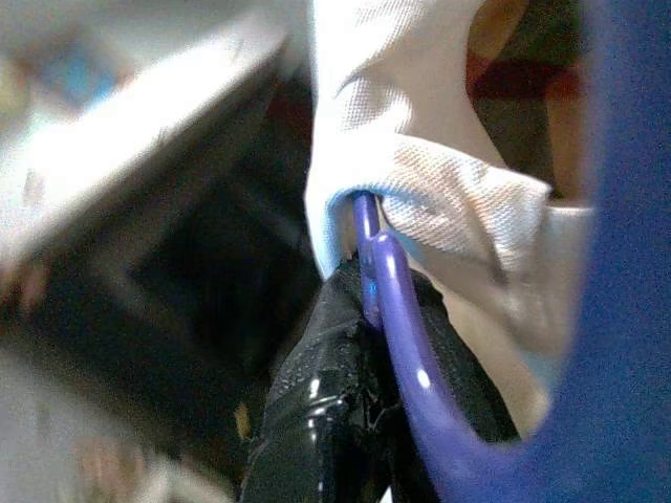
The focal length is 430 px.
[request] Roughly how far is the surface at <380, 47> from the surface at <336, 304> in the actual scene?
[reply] 6.7 cm
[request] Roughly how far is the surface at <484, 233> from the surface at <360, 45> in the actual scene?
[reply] 5.6 cm
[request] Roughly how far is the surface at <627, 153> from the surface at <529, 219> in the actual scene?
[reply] 2.9 cm
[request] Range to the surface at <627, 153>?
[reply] 6.2 cm
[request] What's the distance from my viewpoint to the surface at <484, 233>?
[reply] 9.1 cm
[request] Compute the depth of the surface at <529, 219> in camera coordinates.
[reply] 9.0 cm
